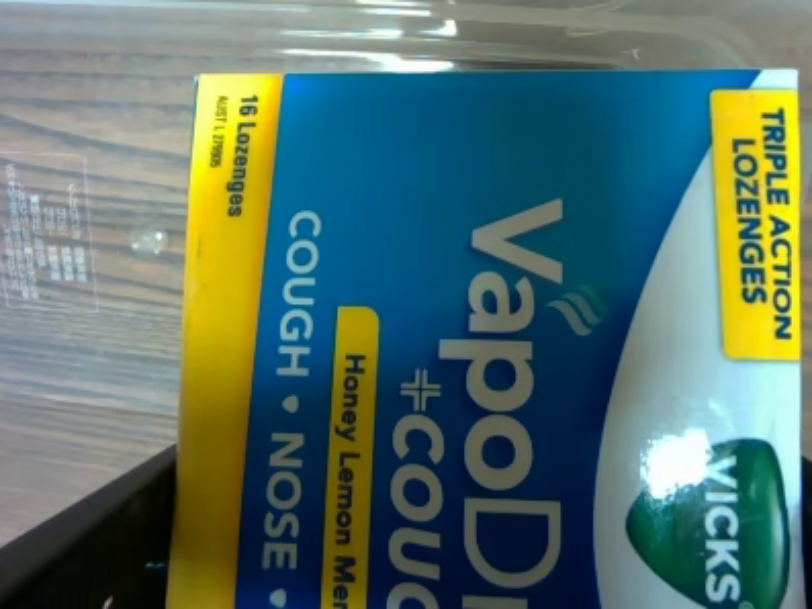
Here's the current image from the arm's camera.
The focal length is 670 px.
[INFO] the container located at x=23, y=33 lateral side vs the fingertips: left
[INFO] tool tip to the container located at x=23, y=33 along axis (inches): 4.8
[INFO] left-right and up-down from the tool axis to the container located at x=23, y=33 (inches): 5.1 left; 1.8 up
